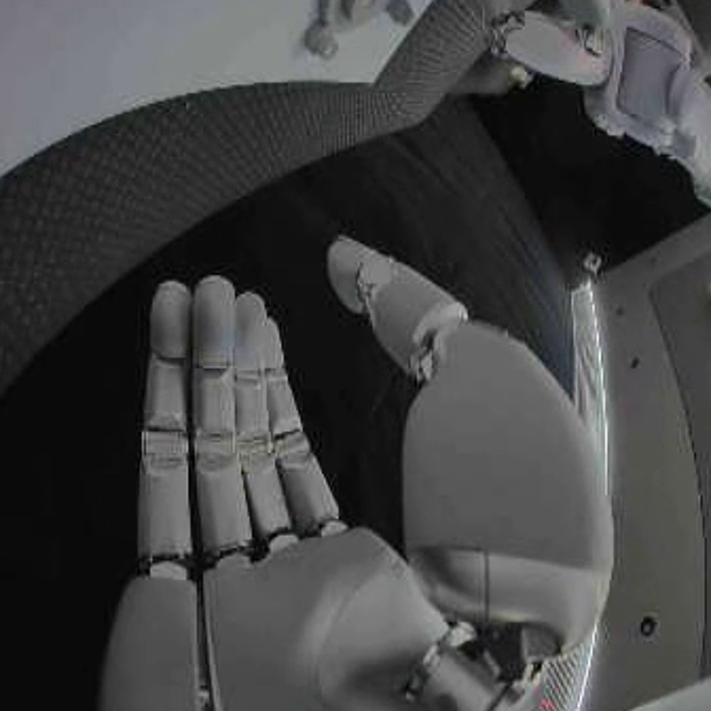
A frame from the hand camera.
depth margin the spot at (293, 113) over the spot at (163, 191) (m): 0.07
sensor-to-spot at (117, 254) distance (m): 0.17
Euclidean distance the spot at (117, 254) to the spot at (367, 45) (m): 0.28
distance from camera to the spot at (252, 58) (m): 0.14
